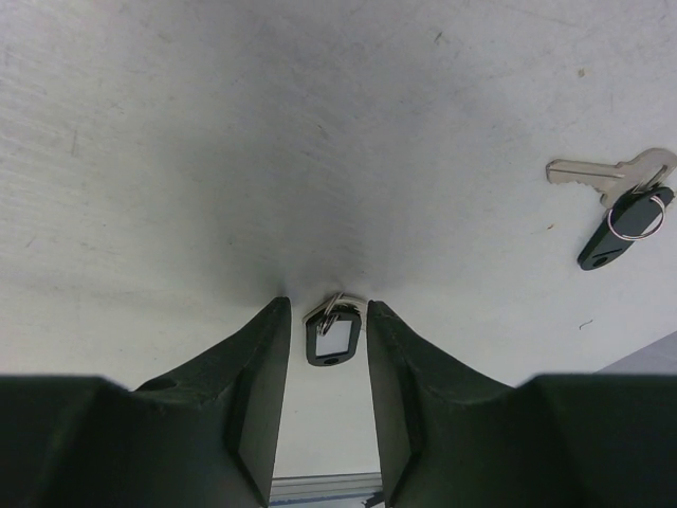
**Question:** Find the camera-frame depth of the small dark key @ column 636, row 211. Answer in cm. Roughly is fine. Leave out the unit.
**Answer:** 15

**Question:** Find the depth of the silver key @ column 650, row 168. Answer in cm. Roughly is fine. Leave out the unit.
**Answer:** 14

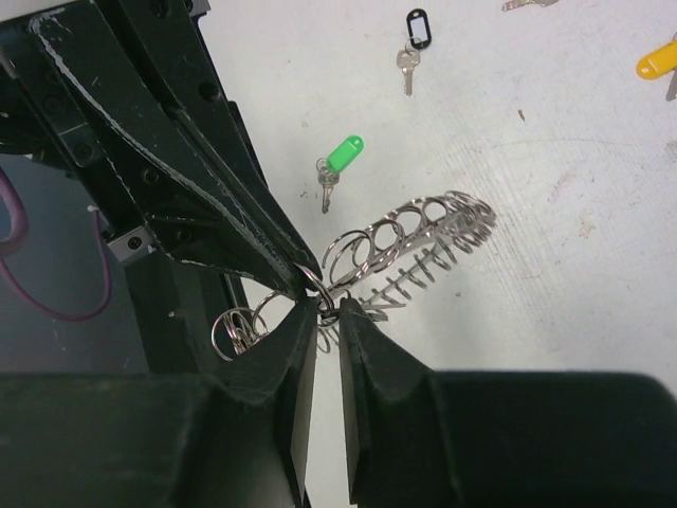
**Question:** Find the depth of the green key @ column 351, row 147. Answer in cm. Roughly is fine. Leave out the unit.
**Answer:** 46

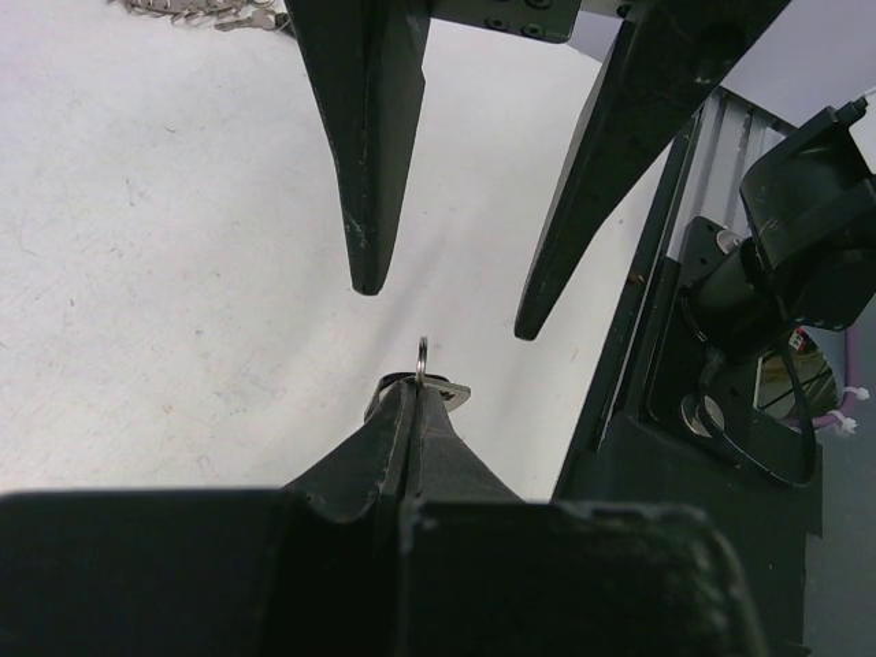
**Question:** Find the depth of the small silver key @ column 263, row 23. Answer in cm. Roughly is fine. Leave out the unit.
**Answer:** 42

